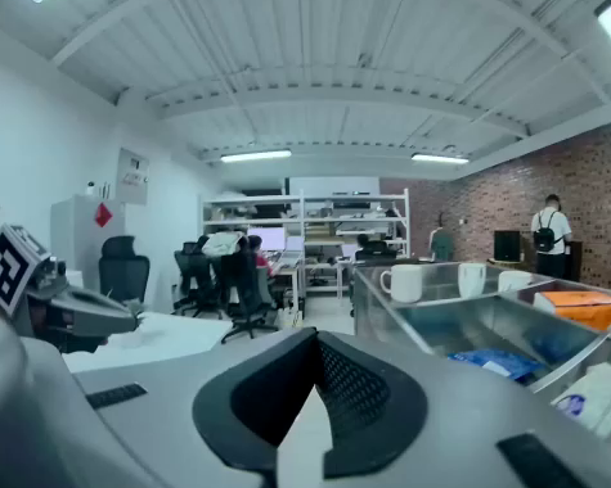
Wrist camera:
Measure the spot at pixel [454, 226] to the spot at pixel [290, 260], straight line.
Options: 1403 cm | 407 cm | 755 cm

407 cm

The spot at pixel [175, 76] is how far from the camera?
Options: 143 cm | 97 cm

143 cm

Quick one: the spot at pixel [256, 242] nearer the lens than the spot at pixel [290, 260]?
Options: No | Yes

Yes

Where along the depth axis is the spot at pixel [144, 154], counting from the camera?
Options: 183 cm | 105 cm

183 cm

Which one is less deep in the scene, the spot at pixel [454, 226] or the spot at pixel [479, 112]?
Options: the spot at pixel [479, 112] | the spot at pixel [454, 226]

the spot at pixel [479, 112]

